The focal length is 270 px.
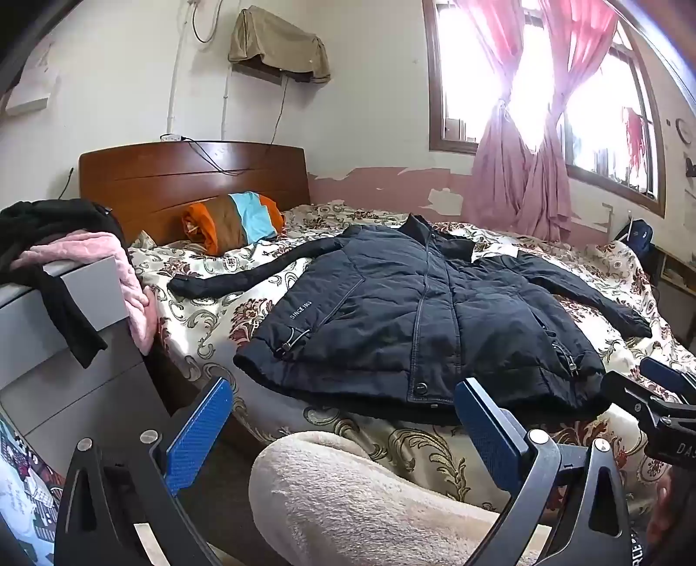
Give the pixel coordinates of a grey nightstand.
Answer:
[32,332]

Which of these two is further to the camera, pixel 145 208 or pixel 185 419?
pixel 145 208

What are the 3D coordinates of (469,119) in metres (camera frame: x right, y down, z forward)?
(0.774, -1.130, 1.223)

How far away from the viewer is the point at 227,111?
3.584ft

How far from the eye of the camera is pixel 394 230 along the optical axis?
0.750 metres

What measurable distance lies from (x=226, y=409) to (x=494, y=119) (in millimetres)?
1750

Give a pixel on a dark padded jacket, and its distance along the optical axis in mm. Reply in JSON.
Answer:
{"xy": [418, 314], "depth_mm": 381}

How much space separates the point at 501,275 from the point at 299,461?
0.604 metres

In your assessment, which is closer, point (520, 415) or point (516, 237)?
point (520, 415)

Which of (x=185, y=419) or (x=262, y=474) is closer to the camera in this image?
(x=185, y=419)

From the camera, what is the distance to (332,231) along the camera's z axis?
1.341 meters

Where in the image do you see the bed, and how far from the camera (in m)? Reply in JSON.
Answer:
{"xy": [209, 314], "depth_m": 0.496}

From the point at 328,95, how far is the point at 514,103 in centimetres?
124.8

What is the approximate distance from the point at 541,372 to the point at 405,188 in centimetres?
156.1

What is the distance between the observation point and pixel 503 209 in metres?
1.268

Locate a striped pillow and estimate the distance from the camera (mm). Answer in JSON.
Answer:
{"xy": [235, 222], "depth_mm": 1039}

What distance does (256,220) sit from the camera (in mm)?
1144

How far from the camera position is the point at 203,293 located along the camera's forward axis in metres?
0.568

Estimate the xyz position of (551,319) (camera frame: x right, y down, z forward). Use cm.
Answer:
(34.3, 2.6, 34.5)

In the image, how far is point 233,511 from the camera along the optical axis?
0.466 meters

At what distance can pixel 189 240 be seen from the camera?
99.6 cm
